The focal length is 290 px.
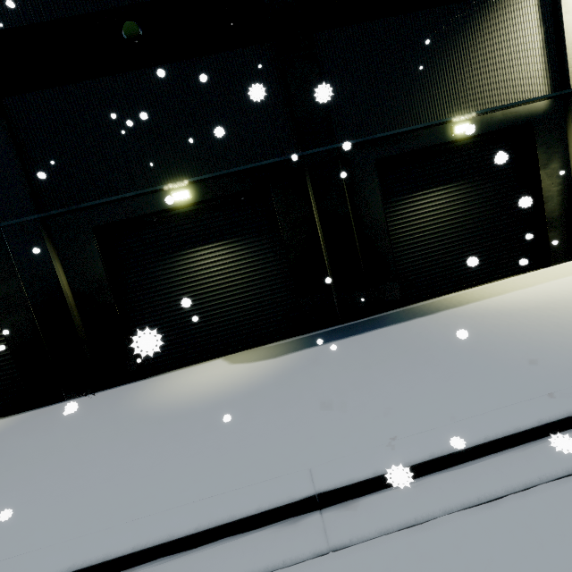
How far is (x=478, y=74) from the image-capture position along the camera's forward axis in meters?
8.15

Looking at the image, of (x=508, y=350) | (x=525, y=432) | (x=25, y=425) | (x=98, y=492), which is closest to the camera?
(x=525, y=432)

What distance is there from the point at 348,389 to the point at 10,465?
625 centimetres

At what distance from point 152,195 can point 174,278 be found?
234cm

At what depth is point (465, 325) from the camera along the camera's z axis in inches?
242

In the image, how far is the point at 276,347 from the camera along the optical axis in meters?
7.85

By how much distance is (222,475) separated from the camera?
358cm

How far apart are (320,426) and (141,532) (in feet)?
7.64

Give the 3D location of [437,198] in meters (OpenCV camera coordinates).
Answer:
(4.65, -2.68, 8.78)

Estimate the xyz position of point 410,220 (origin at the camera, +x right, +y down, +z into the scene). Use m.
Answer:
(3.82, -2.02, 8.77)

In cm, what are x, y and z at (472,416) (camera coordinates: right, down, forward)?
(229, 160, 351)

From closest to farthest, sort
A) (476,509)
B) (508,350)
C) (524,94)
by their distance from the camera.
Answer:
(476,509) < (508,350) < (524,94)

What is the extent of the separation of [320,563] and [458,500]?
4.66 feet

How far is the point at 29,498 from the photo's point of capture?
411cm

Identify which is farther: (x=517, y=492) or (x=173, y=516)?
(x=173, y=516)

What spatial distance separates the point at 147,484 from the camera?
3752 millimetres

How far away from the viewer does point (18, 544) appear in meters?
3.31

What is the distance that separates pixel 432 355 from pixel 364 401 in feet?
5.89

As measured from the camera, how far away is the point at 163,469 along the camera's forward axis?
3982 mm

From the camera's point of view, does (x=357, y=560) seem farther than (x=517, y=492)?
No

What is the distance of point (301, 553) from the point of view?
263cm

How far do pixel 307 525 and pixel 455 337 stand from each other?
176 inches

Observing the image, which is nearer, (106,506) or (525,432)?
(525,432)
